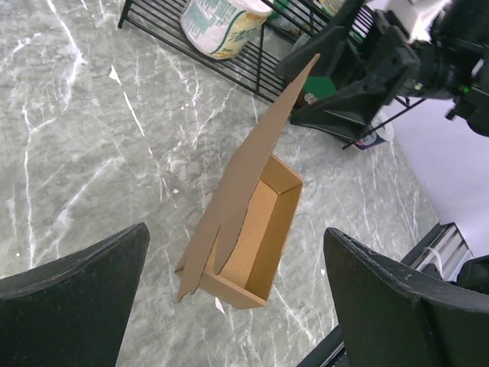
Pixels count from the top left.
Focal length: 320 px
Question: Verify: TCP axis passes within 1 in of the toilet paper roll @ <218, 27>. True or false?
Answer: false

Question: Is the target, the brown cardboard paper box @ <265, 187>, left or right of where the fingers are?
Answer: right

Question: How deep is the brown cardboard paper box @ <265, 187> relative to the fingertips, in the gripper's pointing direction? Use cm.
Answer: 21.3

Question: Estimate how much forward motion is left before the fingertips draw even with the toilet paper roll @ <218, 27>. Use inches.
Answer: 14.0

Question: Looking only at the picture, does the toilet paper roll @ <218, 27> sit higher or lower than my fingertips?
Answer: higher

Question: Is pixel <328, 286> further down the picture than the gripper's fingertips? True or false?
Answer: true

